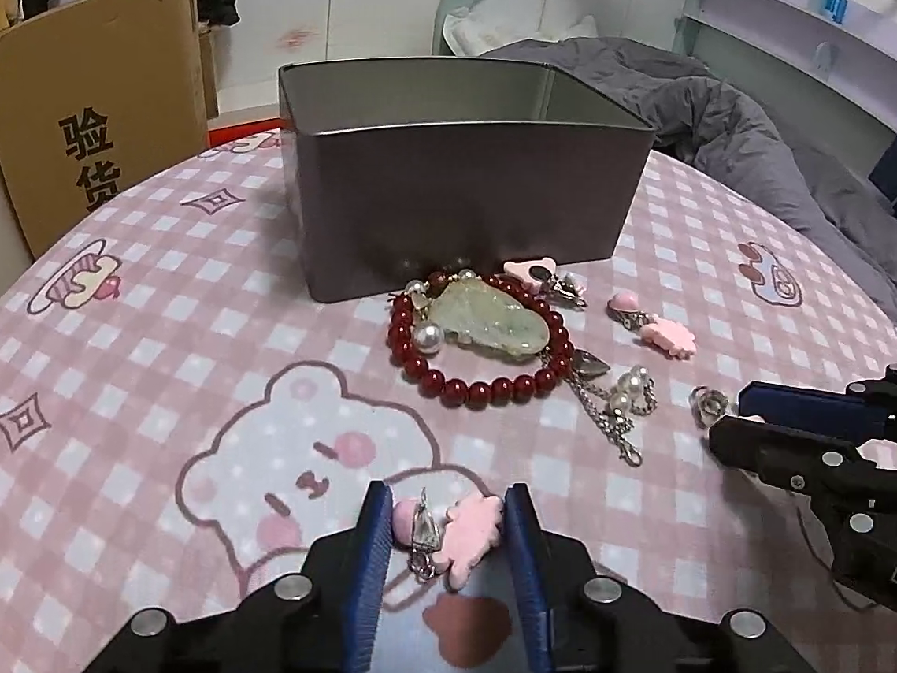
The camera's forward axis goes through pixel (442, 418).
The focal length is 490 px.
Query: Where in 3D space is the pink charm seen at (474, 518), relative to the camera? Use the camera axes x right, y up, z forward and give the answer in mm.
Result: (6, -37, 125)
